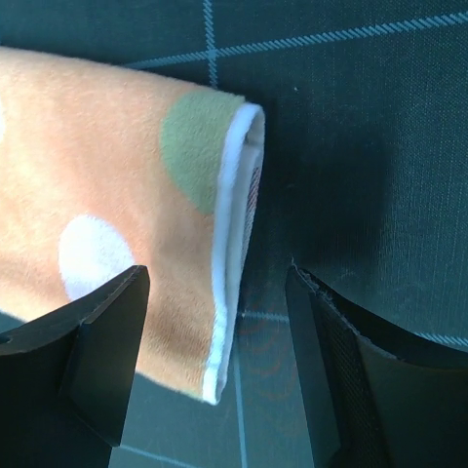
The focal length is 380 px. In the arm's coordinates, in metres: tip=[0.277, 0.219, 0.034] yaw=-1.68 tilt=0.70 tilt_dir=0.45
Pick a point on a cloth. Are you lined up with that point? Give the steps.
Cloth: at (61, 171)
Going straight down, the gripper lands at: (215, 279)
Error right in the image ≈ -0.073 m
Error up in the image ≈ 0.038 m
Image right, in the arm's axes = (cos(yaw), sin(yaw)) = (cos(-1.68), sin(-1.68)) = (-0.109, -0.994)
Image up, in the arm's axes = (-sin(yaw), cos(yaw)) = (0.994, -0.109)
Move = error right × image right + error up × image up = -0.073 × (-0.109, -0.994) + 0.038 × (0.994, -0.109) = (0.046, 0.068) m
New position = tip + move = (0.277, 0.219) + (0.046, 0.068) = (0.323, 0.287) m
Distance to move = √(0.046² + 0.068²) = 0.082 m
Lined up (within 0.02 m)? 0.082 ≥ 0.02, so no
